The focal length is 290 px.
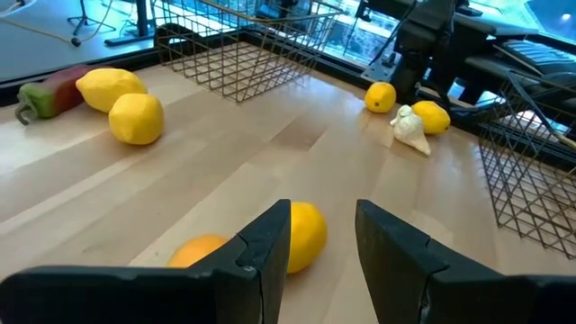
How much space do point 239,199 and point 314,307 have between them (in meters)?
0.12

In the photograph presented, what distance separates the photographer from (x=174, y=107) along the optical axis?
37.4cm

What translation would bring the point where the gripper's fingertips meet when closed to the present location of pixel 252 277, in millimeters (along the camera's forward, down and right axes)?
(-54, 3, -17)

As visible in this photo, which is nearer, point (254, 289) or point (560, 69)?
point (254, 289)

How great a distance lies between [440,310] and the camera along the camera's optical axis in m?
0.05

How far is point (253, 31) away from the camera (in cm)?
65.1

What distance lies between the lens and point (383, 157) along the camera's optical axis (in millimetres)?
395

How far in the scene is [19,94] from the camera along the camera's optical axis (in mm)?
288

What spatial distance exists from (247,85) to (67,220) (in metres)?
0.32

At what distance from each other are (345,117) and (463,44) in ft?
1.73

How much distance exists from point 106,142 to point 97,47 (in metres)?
2.67

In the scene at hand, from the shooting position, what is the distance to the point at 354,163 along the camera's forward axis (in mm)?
367

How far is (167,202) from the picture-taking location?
0.832 feet

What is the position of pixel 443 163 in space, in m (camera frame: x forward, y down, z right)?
(0.420, -0.003, 0.221)

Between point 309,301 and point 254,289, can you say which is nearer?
point 254,289

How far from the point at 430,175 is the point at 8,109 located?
0.49 m

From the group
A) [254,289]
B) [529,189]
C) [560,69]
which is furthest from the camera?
[560,69]

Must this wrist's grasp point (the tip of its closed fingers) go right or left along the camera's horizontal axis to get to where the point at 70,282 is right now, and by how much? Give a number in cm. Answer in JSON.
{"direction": "left", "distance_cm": 3.7}

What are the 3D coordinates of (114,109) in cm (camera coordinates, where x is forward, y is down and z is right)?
(28.2, -5.5, -17.2)

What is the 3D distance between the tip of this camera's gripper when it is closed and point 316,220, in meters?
0.11

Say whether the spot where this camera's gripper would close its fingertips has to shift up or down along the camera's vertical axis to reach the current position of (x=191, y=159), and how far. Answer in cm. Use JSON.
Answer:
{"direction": "up", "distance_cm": 2.5}

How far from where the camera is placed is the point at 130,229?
0.23 metres

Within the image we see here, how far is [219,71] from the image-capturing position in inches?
19.21

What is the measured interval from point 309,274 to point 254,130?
202 mm

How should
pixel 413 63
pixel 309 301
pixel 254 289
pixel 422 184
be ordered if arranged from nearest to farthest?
pixel 254 289 < pixel 309 301 < pixel 422 184 < pixel 413 63

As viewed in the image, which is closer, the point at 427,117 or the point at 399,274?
the point at 399,274

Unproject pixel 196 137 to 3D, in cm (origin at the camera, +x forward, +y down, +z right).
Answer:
(33.5, -3.2, -10.8)
